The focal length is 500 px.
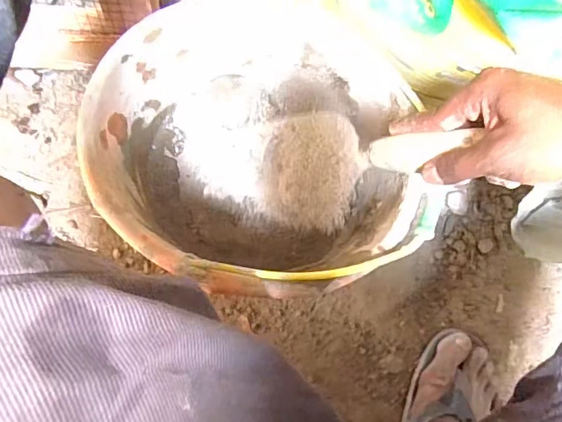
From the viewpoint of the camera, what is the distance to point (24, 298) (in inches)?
8.48

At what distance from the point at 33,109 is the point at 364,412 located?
0.57m

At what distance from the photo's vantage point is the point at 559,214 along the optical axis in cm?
52.0

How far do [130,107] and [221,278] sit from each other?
21.5 cm

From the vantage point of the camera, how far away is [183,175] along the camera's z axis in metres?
0.57

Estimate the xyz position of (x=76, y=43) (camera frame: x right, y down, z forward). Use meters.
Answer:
(-0.240, -0.196, 0.573)

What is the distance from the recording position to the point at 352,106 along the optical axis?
1.755 feet

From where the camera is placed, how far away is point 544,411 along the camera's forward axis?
315 mm

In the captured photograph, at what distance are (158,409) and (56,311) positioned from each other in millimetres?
78

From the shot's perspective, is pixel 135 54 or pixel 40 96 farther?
pixel 40 96

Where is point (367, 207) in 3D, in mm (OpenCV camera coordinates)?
(90, -4, 525)

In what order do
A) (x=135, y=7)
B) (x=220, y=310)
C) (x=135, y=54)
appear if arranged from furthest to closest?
(x=220, y=310)
(x=135, y=7)
(x=135, y=54)

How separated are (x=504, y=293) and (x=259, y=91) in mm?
414

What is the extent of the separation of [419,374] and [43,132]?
565mm

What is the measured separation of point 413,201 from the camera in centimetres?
44.8

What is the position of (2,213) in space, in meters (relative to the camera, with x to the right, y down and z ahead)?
(-0.128, 0.001, 0.229)

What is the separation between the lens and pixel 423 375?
2.017 ft

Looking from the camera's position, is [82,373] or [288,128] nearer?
[82,373]

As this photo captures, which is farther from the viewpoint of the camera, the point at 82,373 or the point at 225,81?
the point at 225,81

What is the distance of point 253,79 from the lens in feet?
1.89

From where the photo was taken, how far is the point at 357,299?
2.092ft

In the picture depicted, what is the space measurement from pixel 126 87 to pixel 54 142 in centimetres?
20.8

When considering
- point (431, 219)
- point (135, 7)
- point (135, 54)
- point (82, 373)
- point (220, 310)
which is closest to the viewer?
point (82, 373)
